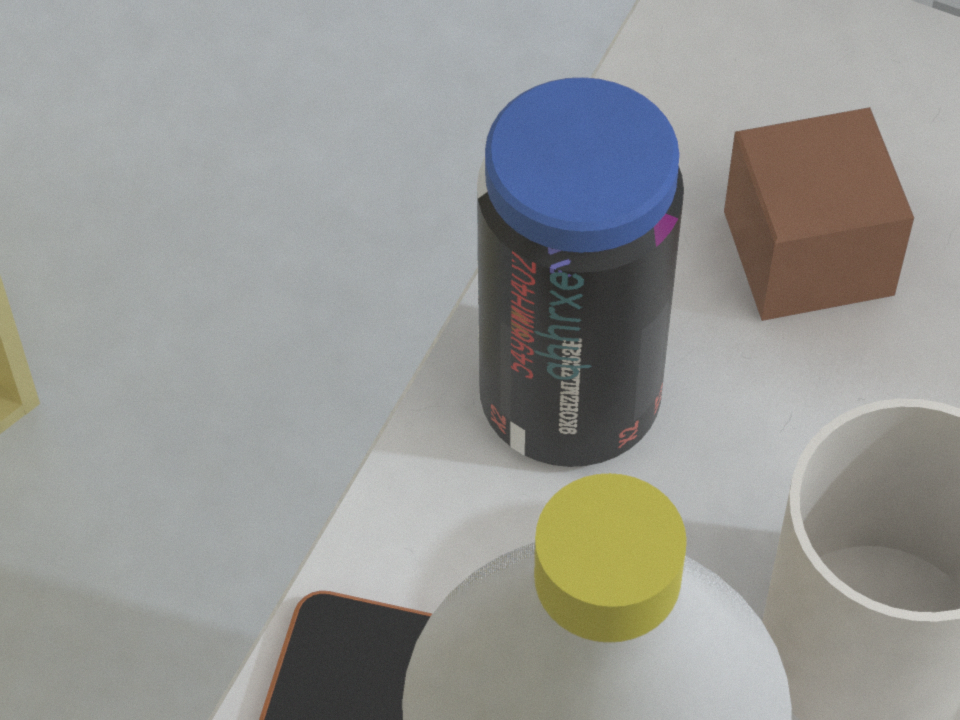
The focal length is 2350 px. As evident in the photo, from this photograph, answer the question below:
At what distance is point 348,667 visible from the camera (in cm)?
78.4

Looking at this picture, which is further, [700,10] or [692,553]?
[700,10]

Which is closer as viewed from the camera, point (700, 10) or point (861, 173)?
point (861, 173)

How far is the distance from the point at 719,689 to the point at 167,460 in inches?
54.68

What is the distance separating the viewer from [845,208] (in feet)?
2.729

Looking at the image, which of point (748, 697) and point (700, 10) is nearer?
point (748, 697)

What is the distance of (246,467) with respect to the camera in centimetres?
185.1

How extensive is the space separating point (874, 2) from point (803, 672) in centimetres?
31.9

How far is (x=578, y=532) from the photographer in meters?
0.466

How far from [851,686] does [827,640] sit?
0.075ft

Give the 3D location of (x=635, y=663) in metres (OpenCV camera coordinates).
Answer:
(0.032, 0.062, 0.478)

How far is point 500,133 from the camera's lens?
28.82 inches

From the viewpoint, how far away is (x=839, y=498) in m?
0.778

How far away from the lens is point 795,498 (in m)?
0.717

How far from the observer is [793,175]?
840 millimetres

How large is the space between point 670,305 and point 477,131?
49.67 inches

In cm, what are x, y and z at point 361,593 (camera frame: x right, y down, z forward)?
(-4.1, 8.0, 80.8)
